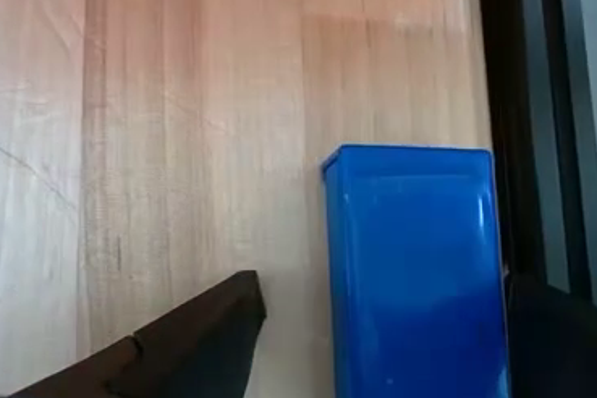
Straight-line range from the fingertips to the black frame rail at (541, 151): 5 cm.
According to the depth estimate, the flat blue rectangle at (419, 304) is 10 cm from the camera.
